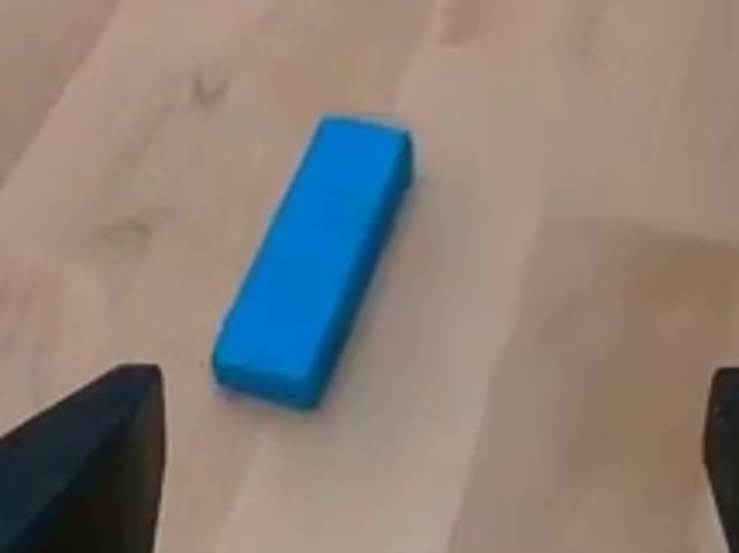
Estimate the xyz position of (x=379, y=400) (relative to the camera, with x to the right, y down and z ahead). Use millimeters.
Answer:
(2, 28, 253)

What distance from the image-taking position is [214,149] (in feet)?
0.99

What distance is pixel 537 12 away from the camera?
32.0 centimetres

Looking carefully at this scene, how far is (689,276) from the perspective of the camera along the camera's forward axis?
0.871 feet

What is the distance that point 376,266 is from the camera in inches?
10.67

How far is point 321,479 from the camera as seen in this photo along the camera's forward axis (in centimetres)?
24.3

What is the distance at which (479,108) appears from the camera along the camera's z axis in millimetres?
301

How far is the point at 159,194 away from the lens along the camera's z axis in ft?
0.96

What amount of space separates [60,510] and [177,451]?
0.18 meters

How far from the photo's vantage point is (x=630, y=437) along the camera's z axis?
0.24 m

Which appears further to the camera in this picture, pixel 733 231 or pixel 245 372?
pixel 733 231

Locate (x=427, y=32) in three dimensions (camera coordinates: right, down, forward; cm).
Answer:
(1.7, -7.0, 32.0)

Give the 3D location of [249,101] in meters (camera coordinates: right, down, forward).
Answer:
(-0.034, -0.049, 0.310)

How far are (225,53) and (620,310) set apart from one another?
138 millimetres

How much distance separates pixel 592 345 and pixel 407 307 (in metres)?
0.04

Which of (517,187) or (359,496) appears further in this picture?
(517,187)

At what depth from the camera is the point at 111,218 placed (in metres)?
0.29

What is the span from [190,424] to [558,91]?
133mm

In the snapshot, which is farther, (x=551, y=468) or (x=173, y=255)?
(x=173, y=255)

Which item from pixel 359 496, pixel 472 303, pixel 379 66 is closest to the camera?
pixel 359 496

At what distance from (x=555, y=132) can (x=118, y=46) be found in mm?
131

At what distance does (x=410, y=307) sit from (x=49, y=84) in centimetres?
13.2

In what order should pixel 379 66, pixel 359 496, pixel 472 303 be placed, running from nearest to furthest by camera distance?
pixel 359 496
pixel 472 303
pixel 379 66
